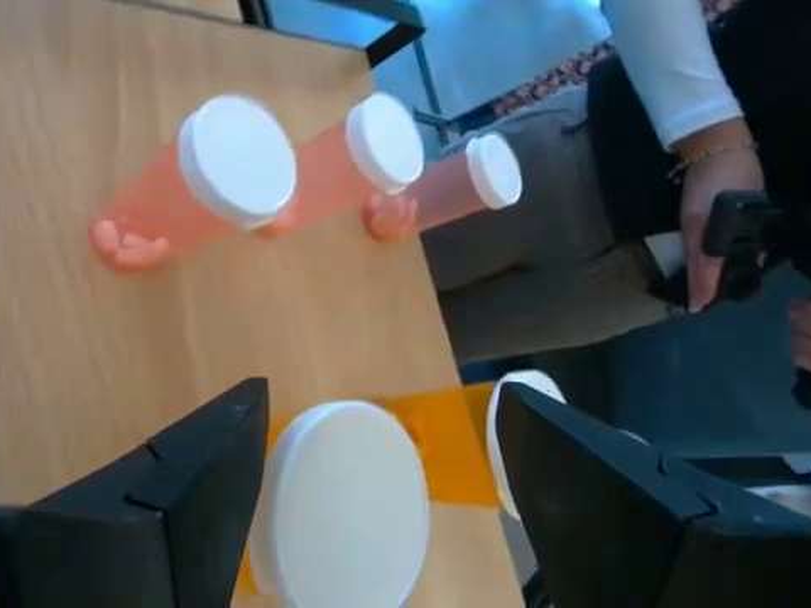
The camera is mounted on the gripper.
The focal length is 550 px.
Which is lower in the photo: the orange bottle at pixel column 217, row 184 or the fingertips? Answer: the fingertips
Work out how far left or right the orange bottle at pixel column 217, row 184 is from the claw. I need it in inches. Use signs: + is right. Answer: -1.5
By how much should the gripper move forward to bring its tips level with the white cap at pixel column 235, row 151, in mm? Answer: 40
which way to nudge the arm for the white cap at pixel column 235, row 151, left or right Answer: left
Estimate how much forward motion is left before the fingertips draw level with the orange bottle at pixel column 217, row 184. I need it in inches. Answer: 1.3
